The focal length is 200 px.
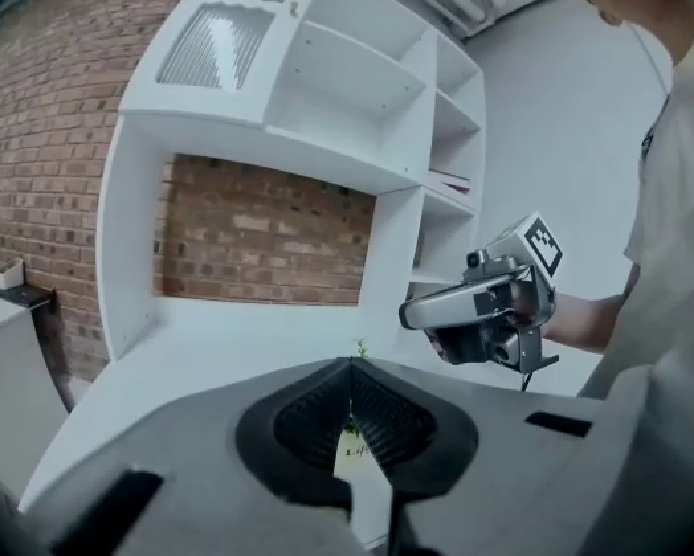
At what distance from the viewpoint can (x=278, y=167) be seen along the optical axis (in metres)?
0.529

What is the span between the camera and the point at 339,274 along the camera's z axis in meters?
0.799

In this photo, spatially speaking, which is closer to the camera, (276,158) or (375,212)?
(276,158)

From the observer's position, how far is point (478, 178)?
59.0 cm

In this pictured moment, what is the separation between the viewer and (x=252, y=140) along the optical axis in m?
0.357

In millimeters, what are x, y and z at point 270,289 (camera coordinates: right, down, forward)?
(-276, 43, 700)

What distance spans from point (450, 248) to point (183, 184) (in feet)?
3.172

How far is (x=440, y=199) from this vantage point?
1.729 ft

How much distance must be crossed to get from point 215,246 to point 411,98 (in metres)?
0.817

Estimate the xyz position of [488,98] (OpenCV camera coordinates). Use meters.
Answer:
(0.578, -0.717, 0.520)

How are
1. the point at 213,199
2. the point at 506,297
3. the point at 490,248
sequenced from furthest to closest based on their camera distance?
the point at 213,199, the point at 490,248, the point at 506,297

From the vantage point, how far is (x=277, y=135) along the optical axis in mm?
327

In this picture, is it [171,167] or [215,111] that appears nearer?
[215,111]

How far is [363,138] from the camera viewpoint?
62.2 cm

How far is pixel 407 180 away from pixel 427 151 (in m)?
0.111

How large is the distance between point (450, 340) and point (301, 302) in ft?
2.053

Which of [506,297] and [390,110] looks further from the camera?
[390,110]

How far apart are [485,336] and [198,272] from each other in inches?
30.12

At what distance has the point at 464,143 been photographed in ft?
2.030

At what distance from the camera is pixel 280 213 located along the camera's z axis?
65.0cm

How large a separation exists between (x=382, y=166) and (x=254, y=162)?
368mm

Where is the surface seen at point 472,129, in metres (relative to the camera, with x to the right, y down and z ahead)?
(0.479, -0.557, 0.562)

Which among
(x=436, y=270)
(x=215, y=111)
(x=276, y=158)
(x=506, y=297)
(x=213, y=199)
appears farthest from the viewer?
(x=436, y=270)
